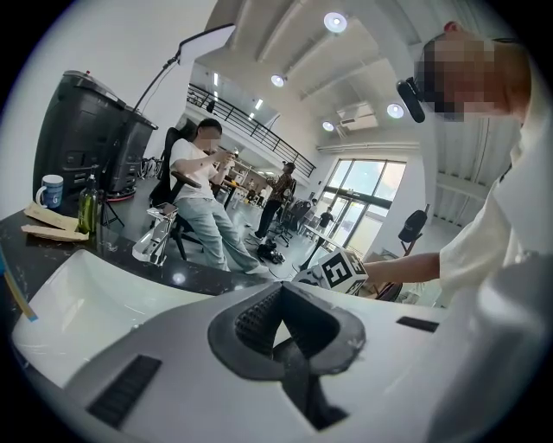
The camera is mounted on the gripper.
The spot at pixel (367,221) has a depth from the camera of 4.167 m.
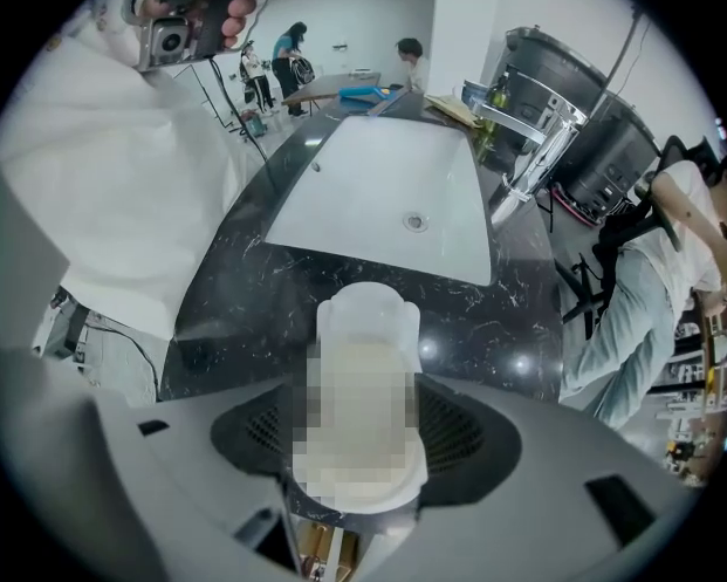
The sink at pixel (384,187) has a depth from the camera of 0.240 m.
